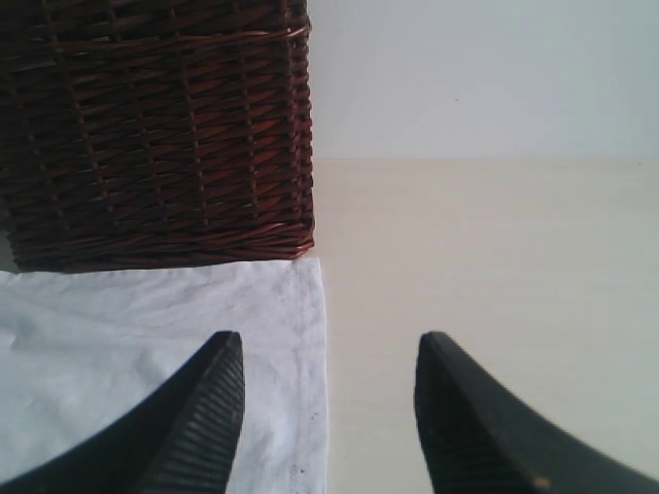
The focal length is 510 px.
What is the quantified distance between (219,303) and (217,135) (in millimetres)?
141

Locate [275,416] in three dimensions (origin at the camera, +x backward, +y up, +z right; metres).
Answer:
(-0.333, -0.124, -0.034)

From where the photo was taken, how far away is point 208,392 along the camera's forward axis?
0.089 metres

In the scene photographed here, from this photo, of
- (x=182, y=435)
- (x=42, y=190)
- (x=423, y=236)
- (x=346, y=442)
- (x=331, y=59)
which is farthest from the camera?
(x=331, y=59)

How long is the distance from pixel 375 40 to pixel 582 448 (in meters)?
0.588

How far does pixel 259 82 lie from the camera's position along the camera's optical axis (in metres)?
0.403

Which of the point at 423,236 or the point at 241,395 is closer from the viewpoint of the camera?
the point at 241,395

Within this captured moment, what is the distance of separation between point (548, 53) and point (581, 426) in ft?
1.432

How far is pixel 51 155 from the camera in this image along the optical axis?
416 millimetres

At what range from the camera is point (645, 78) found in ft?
1.967

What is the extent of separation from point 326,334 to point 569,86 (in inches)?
17.37

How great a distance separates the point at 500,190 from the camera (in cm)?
59.5

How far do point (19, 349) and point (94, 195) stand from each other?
0.442 ft

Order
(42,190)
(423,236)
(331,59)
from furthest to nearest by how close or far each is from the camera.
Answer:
1. (331,59)
2. (423,236)
3. (42,190)

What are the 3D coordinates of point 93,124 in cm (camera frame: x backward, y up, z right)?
(-40.3, 8.1, -18.5)

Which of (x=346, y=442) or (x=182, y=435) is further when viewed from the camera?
(x=346, y=442)

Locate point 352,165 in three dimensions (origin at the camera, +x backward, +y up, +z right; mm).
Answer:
(-671, 81, 33)

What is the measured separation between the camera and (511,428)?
0.253 ft

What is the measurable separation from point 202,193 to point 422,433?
1.204 ft

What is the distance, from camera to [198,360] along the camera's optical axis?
0.324 ft

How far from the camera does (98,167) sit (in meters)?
0.424

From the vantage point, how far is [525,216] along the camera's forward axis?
0.543 meters

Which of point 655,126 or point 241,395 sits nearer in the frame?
point 241,395
